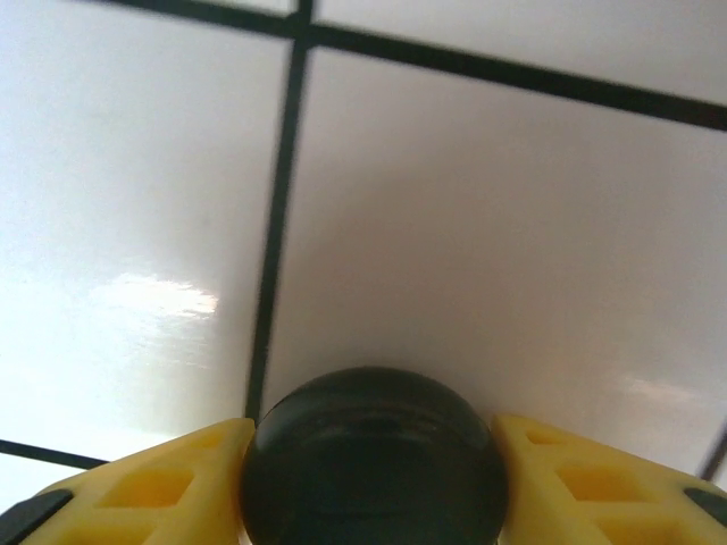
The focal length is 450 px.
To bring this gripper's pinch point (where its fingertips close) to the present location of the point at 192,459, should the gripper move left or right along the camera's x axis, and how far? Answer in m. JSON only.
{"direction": "left", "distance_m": 0.030}

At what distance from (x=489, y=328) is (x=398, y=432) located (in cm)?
2.8

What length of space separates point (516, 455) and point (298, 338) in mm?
46

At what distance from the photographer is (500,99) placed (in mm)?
75

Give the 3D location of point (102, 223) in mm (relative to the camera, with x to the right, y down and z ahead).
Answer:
(-50, -10, 86)

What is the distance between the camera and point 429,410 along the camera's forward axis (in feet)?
0.253

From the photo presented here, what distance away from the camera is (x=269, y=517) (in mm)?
75

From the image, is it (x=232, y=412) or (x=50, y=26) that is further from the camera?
(x=232, y=412)

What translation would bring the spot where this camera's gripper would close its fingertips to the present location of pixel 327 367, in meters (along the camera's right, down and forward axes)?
(-0.009, -0.016, 0.001)

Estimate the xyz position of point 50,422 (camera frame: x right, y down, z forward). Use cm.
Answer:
(-7.2, 3.4, 10.3)

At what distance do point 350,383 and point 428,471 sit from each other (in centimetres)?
2.0

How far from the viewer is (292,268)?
0.284ft

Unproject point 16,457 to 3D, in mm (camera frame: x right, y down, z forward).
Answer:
(-84, 43, 107)

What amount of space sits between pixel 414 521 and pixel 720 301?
0.070 m

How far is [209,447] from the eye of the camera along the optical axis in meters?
0.078

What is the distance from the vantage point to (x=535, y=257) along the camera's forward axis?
0.083 meters

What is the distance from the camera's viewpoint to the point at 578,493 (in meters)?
0.070

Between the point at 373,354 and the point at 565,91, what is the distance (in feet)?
0.194

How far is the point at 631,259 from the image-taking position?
0.269ft

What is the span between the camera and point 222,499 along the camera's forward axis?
68 mm

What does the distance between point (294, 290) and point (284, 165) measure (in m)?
0.024

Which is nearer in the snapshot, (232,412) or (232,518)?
(232,518)

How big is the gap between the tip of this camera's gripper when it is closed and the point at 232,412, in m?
0.032
